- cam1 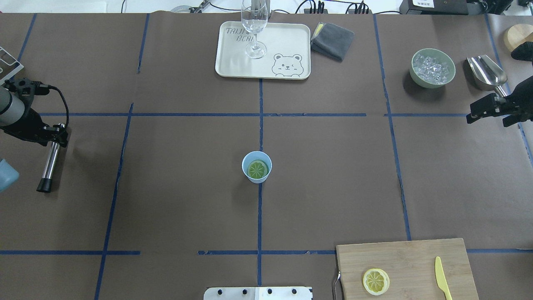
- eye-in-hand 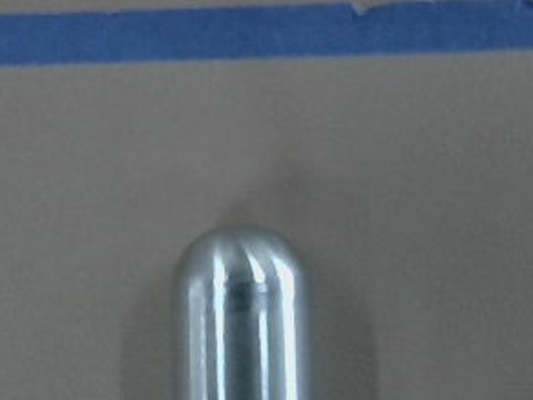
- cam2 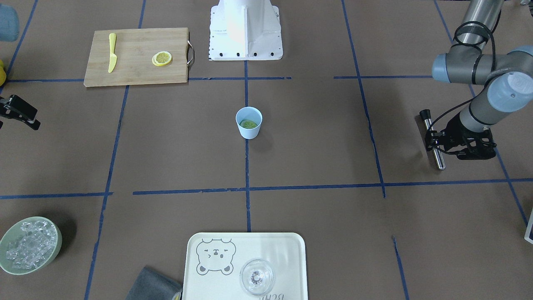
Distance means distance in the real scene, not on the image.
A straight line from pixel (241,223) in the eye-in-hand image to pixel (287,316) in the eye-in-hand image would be 20 millimeters long.
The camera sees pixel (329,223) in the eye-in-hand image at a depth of 164 millimeters.
